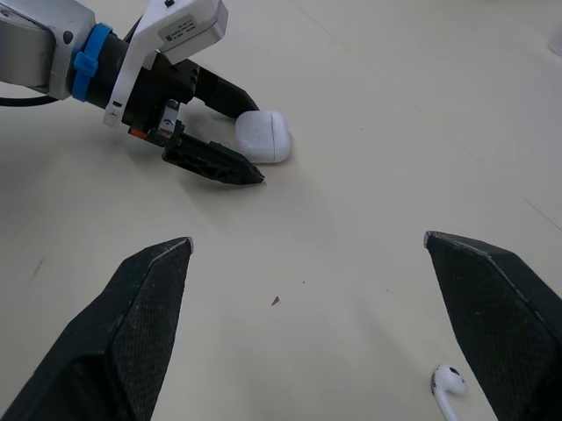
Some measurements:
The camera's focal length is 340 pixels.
<question>Find the real distance, not the image one, between point <205, 187> and point <25, 14>. (in inches) Digits only.</question>
<answer>5.7</answer>
<question>Please give distance of point <501, 346> from the case @ <262, 137>. (in inches) Digits only.</question>
<answer>9.3</answer>
<question>From the camera, how far is the case @ <262, 137>? (in inches) Digits only.</question>
<answer>11.0</answer>
<question>Distance of point <501, 346> from the lens? (in inches) Digits only.</question>
<answer>2.7</answer>
